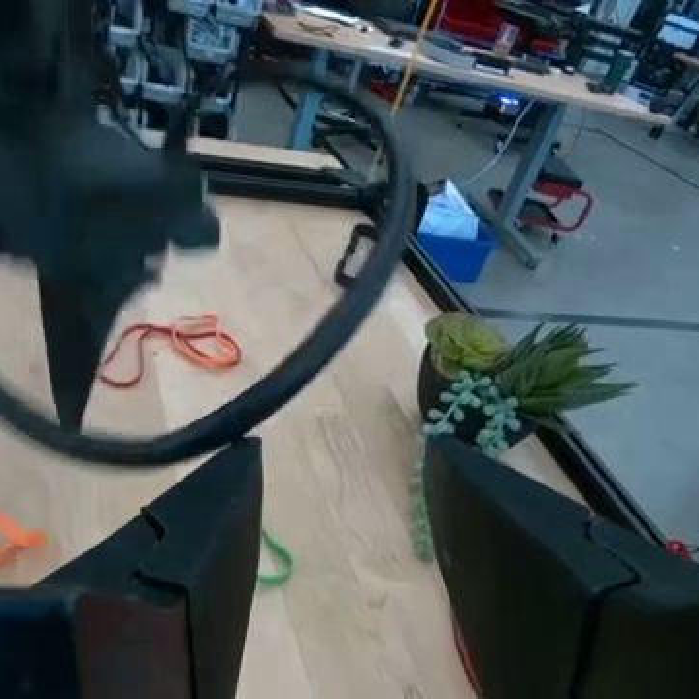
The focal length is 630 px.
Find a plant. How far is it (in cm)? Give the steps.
Location: (465, 340)
Edges: (432, 348), (501, 336)
Size in pixels = √((501 − 432)² + (348 − 336)²) = 70 px
True size ≈ 5.2 cm
Distance from the camera = focal length × true size / size in pixels = 630 × 5.2 / 70 = 46.8 cm
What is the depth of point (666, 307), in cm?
285.2
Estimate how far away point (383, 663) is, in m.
0.324
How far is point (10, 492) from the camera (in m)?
0.352
